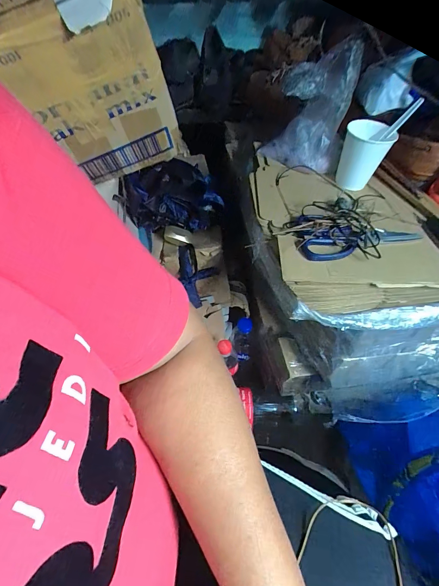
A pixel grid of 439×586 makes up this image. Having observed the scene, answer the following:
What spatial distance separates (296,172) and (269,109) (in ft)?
0.732

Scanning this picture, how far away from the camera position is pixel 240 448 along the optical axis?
22.4 cm

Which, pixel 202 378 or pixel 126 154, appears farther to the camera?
pixel 126 154

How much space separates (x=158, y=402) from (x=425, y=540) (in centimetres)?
51.8

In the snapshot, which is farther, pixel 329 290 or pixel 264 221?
pixel 264 221

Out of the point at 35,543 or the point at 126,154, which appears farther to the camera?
the point at 126,154

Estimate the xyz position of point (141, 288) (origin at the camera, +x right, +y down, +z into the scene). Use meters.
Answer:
(-0.056, -0.003, 0.226)

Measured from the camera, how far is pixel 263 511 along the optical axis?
0.678 ft

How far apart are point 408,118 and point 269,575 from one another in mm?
571

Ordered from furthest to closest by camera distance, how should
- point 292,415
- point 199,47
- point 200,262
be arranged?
point 199,47 > point 292,415 > point 200,262

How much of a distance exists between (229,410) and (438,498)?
1.280ft

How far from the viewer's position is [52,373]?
0.457 feet

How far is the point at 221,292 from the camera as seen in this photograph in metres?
0.659

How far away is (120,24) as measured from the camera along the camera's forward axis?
30.9 cm

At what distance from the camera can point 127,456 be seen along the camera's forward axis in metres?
0.170

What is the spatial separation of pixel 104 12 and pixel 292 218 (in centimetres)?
31.4

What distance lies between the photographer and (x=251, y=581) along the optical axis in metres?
0.191

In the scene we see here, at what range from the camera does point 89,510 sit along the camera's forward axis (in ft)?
0.438

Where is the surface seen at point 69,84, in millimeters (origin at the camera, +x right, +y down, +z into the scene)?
(-160, -222, 336)

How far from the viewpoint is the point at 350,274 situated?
41.4 cm

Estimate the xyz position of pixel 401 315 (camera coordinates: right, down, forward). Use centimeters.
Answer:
(24.3, 3.0, 42.0)

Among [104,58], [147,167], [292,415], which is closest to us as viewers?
[104,58]

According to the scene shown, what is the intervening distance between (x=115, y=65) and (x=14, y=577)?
16.20 inches
